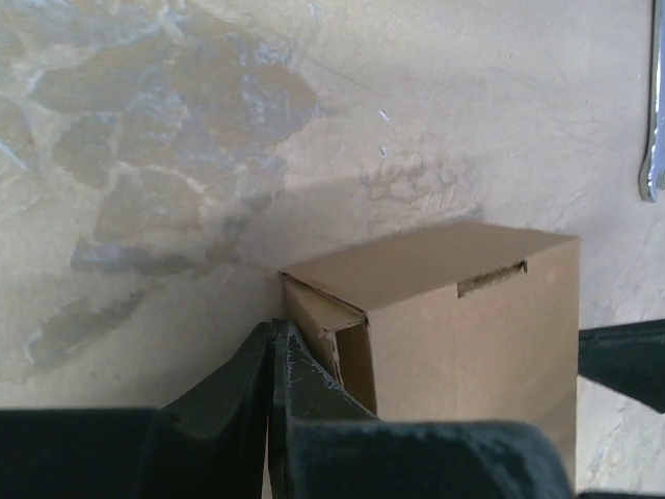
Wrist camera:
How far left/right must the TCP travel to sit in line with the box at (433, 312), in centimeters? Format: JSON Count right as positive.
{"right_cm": 4.3}
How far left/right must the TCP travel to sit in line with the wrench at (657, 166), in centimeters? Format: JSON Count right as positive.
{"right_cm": 23.9}
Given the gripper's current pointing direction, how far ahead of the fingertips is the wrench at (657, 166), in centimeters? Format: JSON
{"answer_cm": 15.2}
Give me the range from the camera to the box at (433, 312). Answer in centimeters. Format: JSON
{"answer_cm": 11.9}
